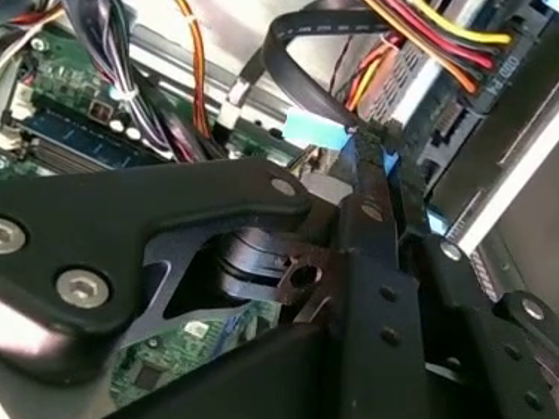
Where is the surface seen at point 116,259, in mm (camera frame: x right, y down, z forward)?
(-21, 7, 79)

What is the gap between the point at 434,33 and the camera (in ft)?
0.498

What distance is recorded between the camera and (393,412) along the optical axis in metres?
0.068

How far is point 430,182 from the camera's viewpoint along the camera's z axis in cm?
17.3

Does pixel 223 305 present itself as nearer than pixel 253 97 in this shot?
Yes

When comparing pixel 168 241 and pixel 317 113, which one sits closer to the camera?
pixel 168 241

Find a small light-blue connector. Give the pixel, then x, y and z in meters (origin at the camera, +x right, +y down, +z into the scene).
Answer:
(315,128), at (0.010, -0.022, 0.162)

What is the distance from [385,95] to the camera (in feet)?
0.661

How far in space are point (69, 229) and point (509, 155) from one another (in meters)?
0.130

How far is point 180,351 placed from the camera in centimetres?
38.6

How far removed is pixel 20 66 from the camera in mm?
305

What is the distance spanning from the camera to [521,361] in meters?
0.086

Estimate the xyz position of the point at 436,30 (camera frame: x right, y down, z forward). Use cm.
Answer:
(4.1, -4.7, 15.2)

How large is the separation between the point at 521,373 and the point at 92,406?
59 millimetres

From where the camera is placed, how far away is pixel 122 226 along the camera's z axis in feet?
0.278

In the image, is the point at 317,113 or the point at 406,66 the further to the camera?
the point at 406,66

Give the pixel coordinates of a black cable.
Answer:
(290,34)

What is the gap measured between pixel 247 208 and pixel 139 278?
2.8cm

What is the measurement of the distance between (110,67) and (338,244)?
16.7 centimetres
